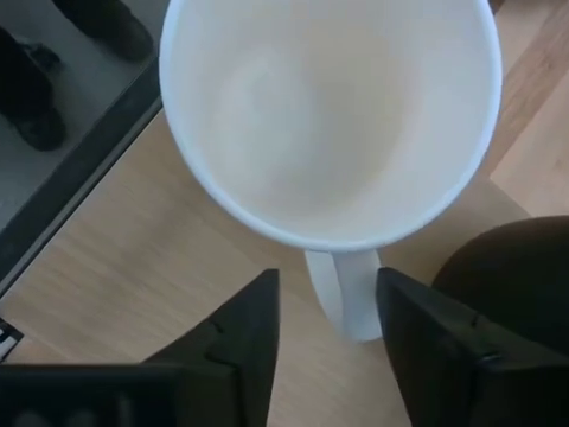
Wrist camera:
Are my finger tips less than 3 centimeters off from the white mug at (325, 107)? Reply YES or NO.

NO.

How far are the fingers' ends from the yellow-inside mug at (557, 285)? I need it in centimetres.

Approximately 7.1 centimeters.

